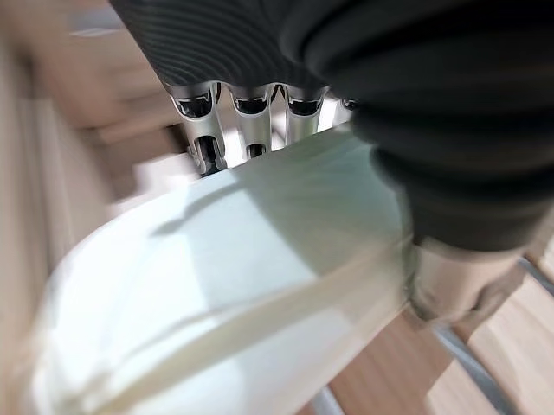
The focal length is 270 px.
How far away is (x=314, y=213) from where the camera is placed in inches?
4.17

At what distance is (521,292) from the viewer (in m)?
0.177

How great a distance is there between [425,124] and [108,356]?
10.3 centimetres

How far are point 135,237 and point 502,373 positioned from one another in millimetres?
203

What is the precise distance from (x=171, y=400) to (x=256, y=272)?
1.80 inches

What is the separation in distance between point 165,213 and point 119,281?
3.0 centimetres

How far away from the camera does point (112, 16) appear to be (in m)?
0.174

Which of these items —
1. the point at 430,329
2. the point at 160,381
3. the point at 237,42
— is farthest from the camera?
the point at 430,329

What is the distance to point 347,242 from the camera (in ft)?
0.323

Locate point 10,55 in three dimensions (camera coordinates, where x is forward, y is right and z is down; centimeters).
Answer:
(13.9, -14.3, -8.8)

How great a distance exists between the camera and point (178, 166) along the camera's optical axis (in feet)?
0.767

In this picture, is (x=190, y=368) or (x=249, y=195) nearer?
(x=190, y=368)

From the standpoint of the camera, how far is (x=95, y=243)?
103 millimetres

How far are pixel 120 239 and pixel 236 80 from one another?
73 millimetres

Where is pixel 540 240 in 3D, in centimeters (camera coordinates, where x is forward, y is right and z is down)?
(19.5, 18.3, 1.2)

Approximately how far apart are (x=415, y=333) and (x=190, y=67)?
0.174 meters

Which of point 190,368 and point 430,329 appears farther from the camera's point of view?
point 430,329

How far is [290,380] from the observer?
0.289 ft

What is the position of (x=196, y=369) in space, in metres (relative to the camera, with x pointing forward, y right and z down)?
(0.085, -0.027, 0.045)

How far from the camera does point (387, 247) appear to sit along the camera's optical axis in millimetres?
98

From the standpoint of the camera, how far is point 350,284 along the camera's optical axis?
0.098 metres

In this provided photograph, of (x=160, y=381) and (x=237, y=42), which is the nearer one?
(x=237, y=42)

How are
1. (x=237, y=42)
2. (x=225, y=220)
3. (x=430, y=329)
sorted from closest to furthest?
(x=237, y=42) → (x=225, y=220) → (x=430, y=329)
